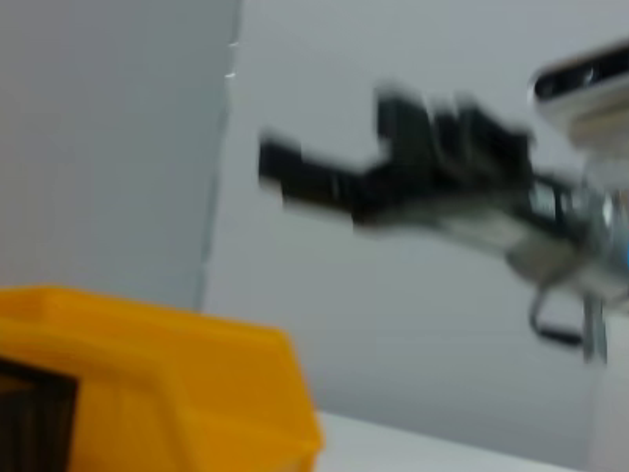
The depth offset of the point at (x=223, y=232) relative to the yellow bin at (x=167, y=441) is fifty-three centimetres.
Looking through the camera, the point at (x=57, y=372) is about forty-four centimetres away.
From where the picture was taken, the point at (x=513, y=468) is about eighty centimetres away.
The segment joining the point at (x=223, y=232) and the yellow bin at (x=167, y=441) has a length of fifty-four centimetres.
